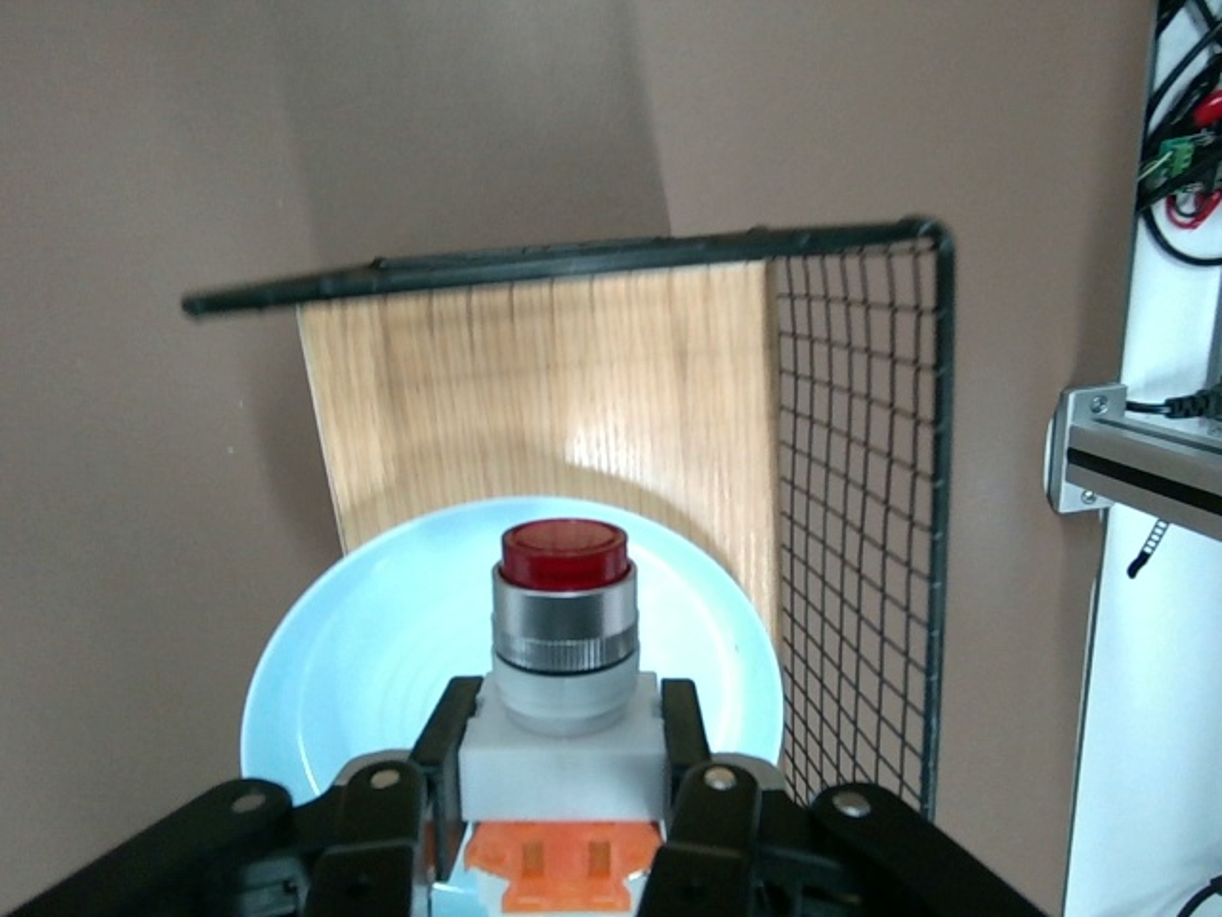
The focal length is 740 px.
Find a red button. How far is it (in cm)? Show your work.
Position in the image: (548, 554)
Endpoints: (503, 554), (627, 554)
Span in the image = 627 - 503 = 124 px
Real span ~ 2.3 cm
Depth = focal length * real span / span in the image = 740 * 2.3 / 124 = 13.7 cm
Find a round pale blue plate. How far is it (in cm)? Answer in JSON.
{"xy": [358, 663], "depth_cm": 25.3}
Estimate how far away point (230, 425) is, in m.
0.380
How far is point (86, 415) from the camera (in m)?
0.367
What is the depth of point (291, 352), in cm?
37.6
